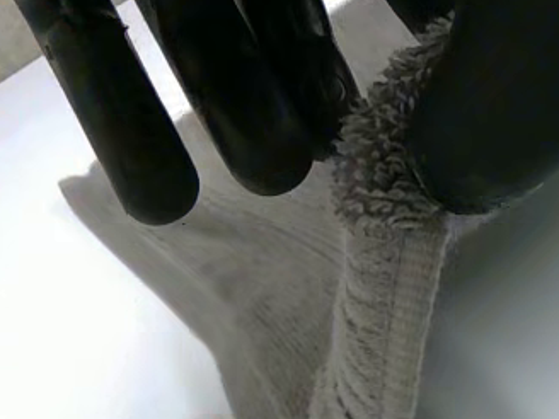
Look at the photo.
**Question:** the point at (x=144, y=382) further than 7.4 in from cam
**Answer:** yes

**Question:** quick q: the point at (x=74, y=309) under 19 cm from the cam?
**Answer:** no

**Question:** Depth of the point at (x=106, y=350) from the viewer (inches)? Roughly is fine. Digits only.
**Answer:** 12

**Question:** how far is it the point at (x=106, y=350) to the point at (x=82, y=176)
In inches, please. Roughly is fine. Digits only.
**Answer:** 7

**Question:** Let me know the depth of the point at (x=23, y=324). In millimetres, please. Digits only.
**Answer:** 366

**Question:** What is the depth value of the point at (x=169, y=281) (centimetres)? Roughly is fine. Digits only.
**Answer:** 33

